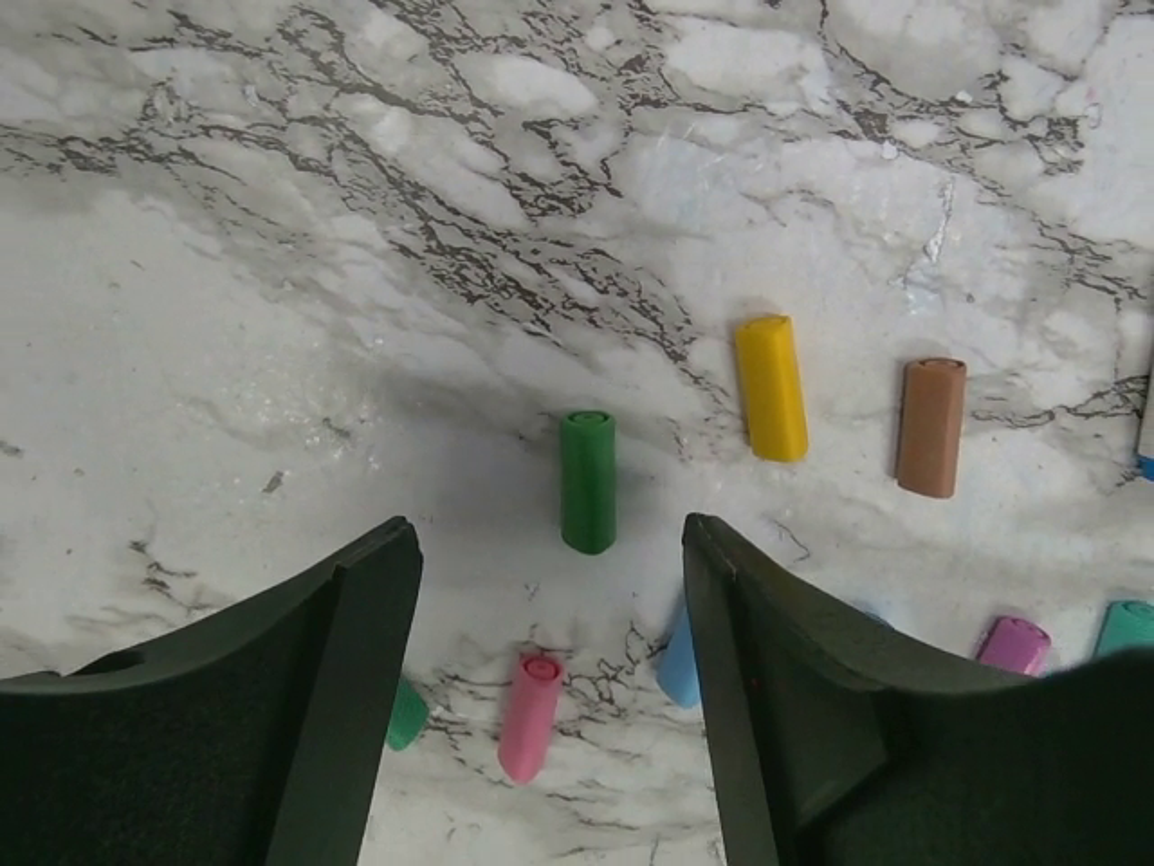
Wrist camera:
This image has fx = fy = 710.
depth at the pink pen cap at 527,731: 7.1 in.
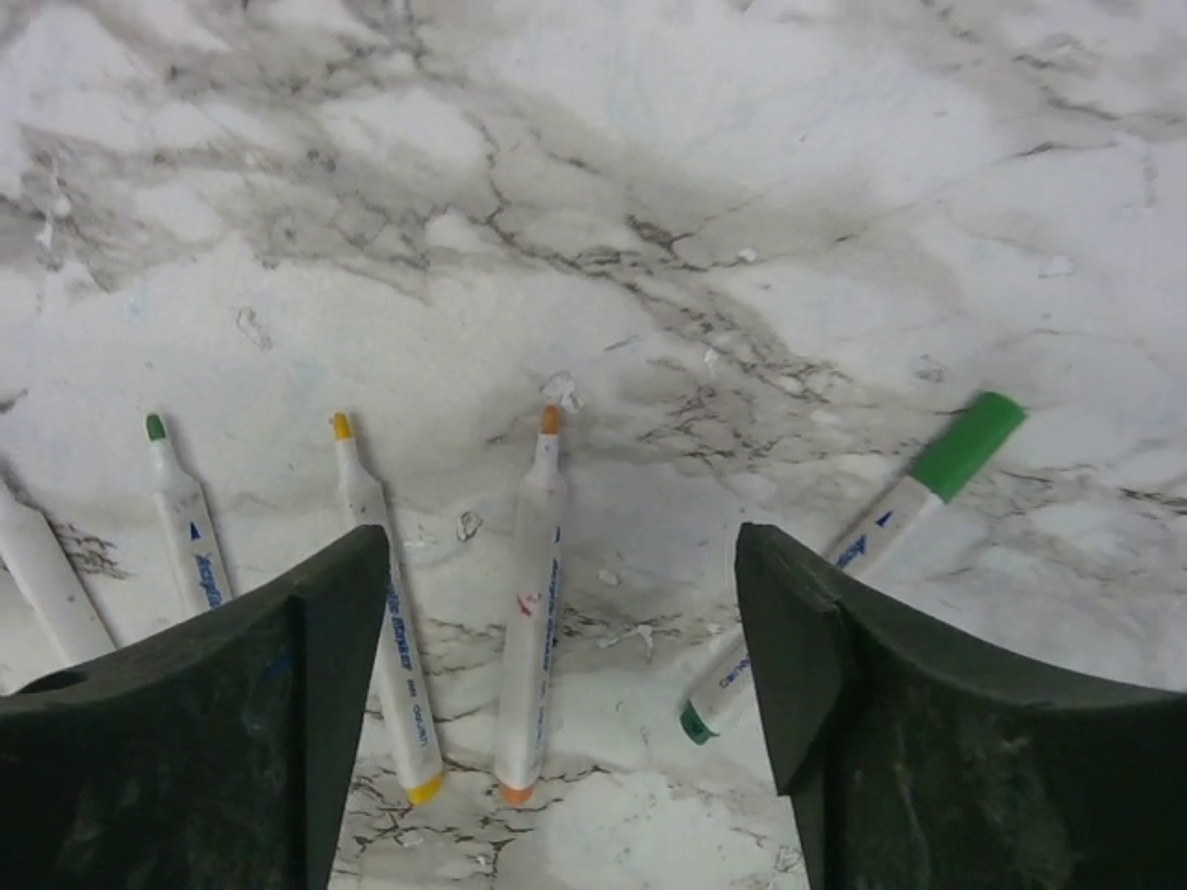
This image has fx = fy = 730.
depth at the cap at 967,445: 7.3 in.
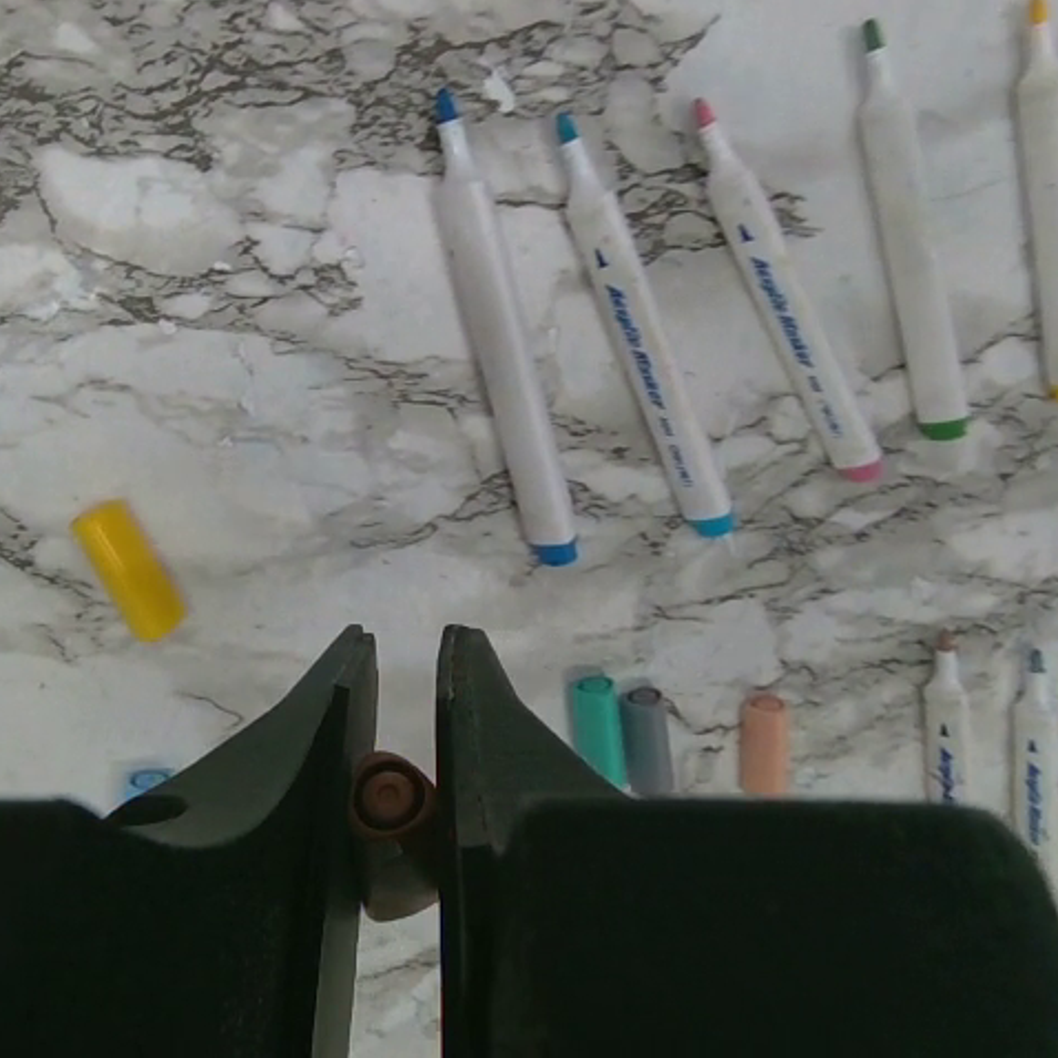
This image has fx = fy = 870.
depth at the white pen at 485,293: 7.9 in.
